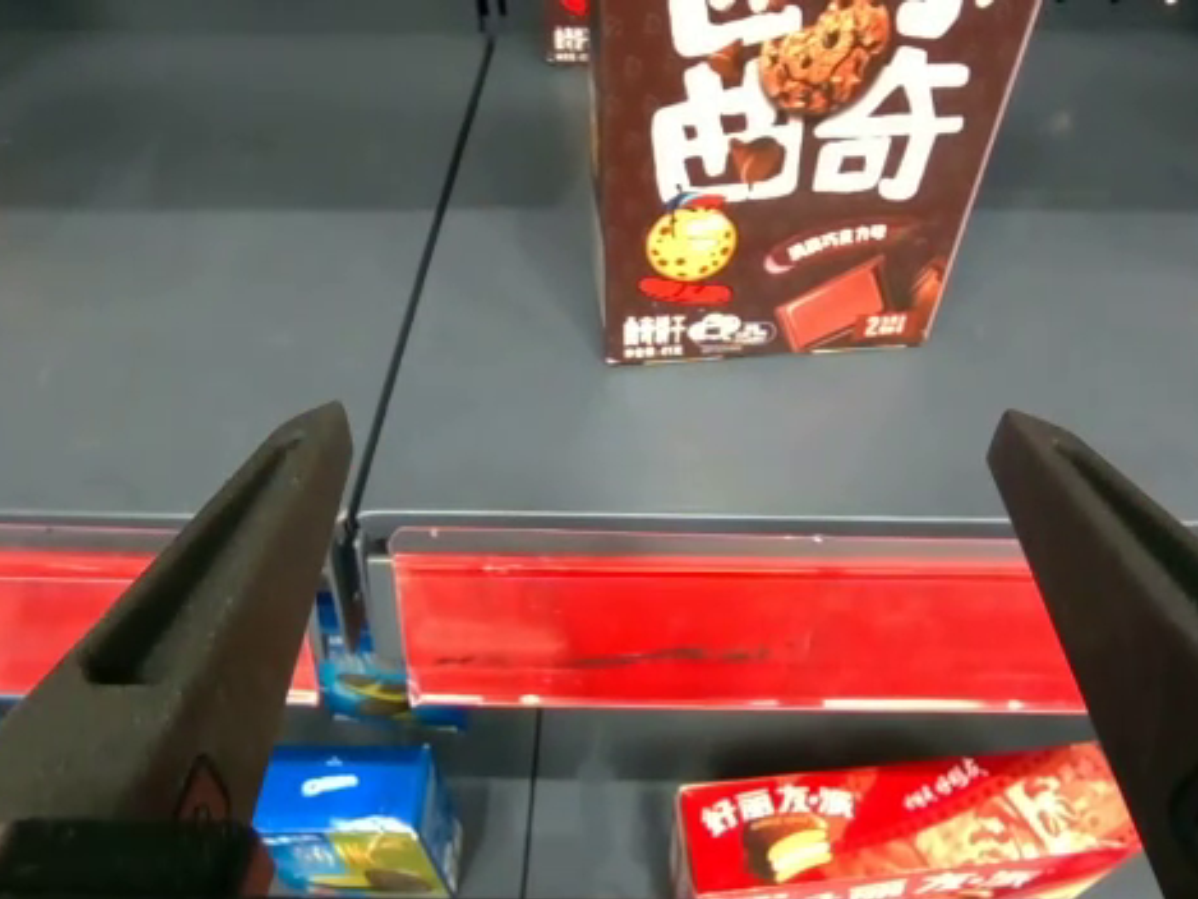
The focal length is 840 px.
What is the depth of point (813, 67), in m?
0.180
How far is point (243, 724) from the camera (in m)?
0.085
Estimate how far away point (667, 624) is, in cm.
19.8
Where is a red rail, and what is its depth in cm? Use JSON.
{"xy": [698, 627], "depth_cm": 19.8}
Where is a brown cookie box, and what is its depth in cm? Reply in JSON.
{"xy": [813, 164], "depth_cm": 19.6}
